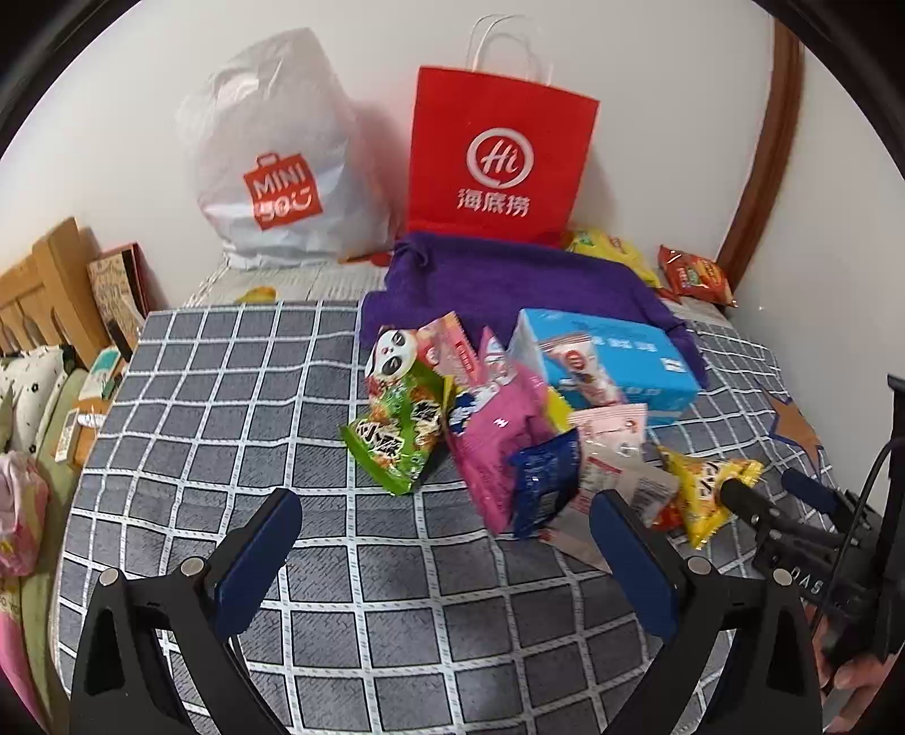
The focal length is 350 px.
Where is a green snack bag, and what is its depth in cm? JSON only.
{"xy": [394, 437], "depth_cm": 21.4}
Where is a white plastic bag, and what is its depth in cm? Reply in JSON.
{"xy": [287, 187], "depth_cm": 33.2}
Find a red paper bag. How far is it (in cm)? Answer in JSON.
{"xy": [498, 146], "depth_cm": 35.1}
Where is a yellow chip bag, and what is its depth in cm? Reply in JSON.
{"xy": [702, 478], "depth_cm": 18.0}
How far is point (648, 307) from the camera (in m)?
0.396
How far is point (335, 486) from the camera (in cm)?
21.0
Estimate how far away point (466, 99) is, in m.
0.303
